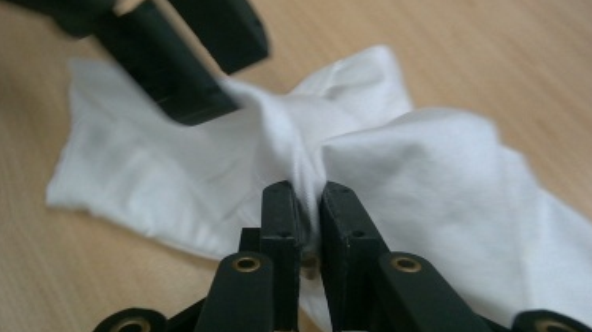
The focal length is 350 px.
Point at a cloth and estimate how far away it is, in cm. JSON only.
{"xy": [415, 179], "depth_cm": 10.0}
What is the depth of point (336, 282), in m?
0.076
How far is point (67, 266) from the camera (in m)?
0.133
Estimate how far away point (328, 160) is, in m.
0.101
